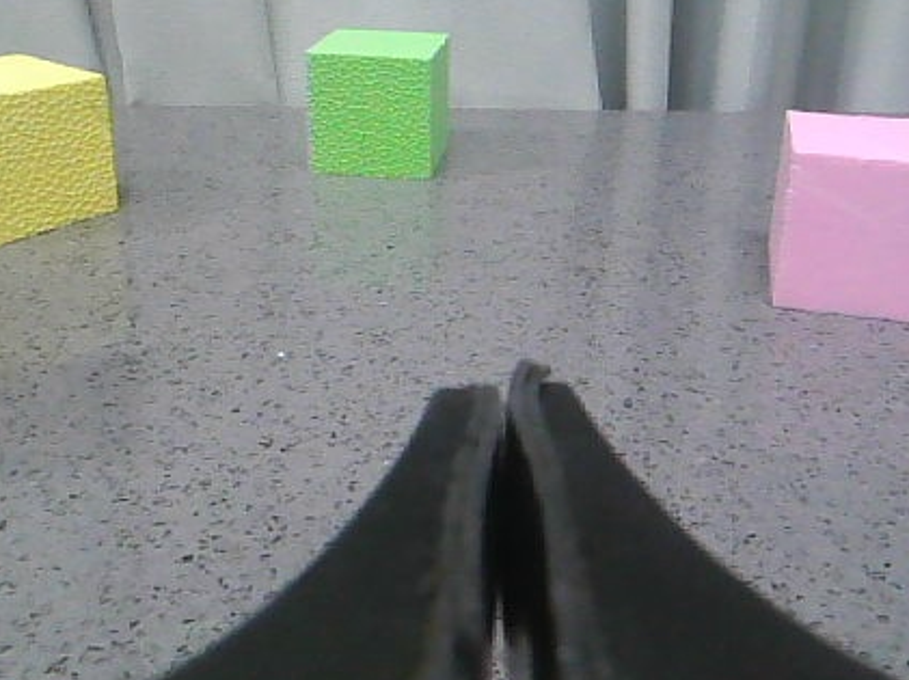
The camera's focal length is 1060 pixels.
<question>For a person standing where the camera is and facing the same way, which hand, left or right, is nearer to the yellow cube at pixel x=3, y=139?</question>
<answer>left</answer>
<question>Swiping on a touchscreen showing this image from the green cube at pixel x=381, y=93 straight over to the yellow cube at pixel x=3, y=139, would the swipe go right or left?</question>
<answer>left</answer>
